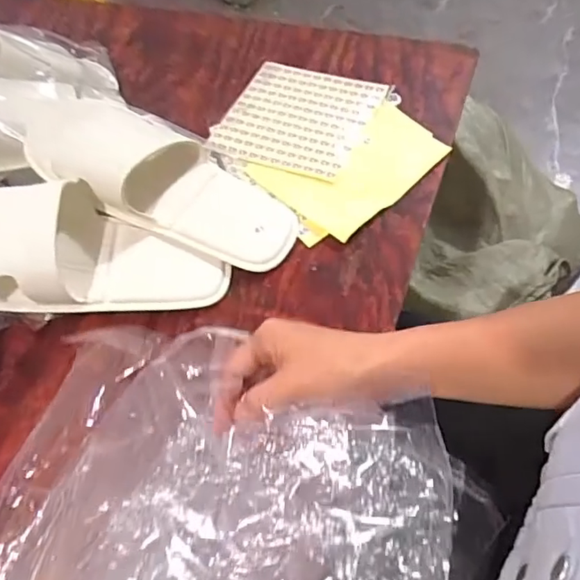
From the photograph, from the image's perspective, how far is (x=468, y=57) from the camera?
0.628 metres

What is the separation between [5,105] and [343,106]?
0.356 metres

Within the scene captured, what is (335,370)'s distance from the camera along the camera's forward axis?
14.92 inches

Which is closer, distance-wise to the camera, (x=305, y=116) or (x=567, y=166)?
(x=305, y=116)

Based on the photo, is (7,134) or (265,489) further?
(7,134)

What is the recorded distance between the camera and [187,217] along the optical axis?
0.538 m

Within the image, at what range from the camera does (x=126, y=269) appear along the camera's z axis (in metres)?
0.518

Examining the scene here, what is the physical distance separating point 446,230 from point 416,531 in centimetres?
74.0

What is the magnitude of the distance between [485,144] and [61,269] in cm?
81.5

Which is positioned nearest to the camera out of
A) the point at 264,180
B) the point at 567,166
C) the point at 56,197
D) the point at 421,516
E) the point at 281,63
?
the point at 421,516

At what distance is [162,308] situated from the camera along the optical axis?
1.676 ft

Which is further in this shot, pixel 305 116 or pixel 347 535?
pixel 305 116

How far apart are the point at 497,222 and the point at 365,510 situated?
29.43 inches

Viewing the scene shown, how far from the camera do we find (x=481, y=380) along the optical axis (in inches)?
15.32

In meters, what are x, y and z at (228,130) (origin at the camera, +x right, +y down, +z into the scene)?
(-0.071, -0.188, 0.631)

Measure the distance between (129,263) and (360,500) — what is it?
295 millimetres

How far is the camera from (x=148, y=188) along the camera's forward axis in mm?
535

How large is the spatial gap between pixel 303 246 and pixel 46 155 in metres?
0.258

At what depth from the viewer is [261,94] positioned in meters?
0.654

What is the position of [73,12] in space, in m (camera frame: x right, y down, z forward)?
(-0.317, -0.411, 0.803)

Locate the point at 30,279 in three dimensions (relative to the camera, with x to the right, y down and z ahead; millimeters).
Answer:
(-221, -10, 486)

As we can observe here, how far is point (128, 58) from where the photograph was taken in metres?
0.735

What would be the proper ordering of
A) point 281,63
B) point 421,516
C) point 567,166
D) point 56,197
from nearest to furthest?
point 421,516, point 56,197, point 281,63, point 567,166
